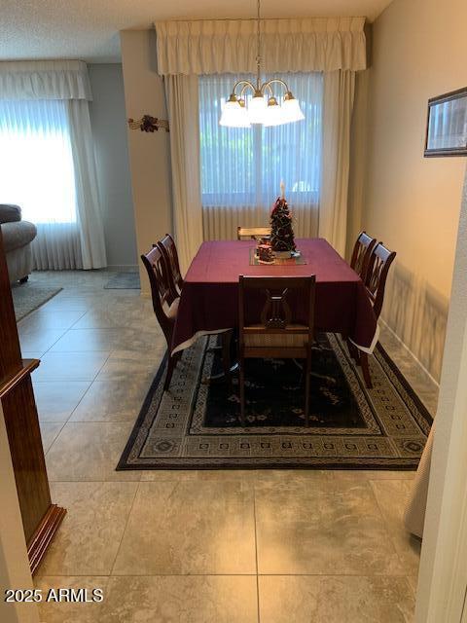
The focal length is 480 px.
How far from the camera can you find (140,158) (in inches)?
190

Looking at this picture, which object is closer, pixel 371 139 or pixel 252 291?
pixel 252 291

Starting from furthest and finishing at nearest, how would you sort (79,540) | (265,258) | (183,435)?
(265,258) → (183,435) → (79,540)

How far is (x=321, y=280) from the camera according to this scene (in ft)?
8.79

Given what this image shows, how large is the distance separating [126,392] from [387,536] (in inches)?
70.6

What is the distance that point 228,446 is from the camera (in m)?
2.46

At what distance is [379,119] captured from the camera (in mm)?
4207

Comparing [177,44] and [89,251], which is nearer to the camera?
[177,44]

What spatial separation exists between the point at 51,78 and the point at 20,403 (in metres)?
5.17

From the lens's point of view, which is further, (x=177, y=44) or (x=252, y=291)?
(x=177, y=44)

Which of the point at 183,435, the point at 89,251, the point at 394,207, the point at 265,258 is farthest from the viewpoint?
the point at 89,251

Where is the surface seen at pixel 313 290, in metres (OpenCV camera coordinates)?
(0.40, -0.10, 2.38)

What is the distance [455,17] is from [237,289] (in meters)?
1.96

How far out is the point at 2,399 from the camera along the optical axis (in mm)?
1610

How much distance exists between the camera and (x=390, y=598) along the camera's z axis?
1.62m

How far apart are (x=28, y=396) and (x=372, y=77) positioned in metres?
4.17

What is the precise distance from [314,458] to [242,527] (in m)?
0.57

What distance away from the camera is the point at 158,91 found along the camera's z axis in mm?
4629

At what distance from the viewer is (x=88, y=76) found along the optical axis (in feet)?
19.0

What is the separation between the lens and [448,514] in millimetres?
1082

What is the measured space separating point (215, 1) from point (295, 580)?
4009 mm

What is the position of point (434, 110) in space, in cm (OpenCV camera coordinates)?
(124, -124, 294)

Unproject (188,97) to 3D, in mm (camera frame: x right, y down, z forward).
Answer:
(-431, -2033, 4539)
